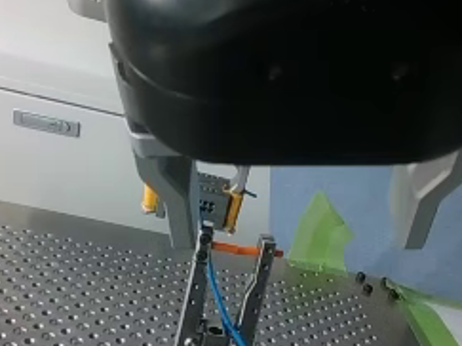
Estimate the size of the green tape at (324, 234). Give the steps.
Actual size: about 7.5 cm
Edges: (314, 270), (335, 209)
Size in pixels = sqrt((335 - 314)^2 + (270 - 209)^2) = 65 px
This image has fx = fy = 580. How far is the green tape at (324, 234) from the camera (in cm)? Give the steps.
Distance from the camera = focal length * actual size / size in pixels = 580 * 7.5 / 65 = 66.9 cm
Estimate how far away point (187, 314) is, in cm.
23.1
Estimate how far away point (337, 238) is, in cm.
68.2
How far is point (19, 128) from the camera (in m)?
1.044
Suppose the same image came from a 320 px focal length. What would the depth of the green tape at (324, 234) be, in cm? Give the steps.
Distance from the camera = focal length * actual size / size in pixels = 320 * 7.5 / 65 = 36.9 cm
